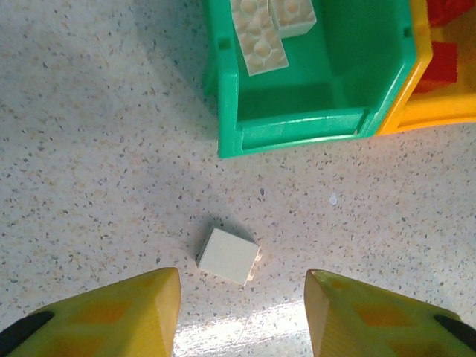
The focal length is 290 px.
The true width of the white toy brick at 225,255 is 39 mm.
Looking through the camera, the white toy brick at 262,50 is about 207 mm away.
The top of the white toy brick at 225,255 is 16 mm above the table.
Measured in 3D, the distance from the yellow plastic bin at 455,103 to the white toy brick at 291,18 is 140 mm.
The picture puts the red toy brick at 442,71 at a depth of 229 mm.
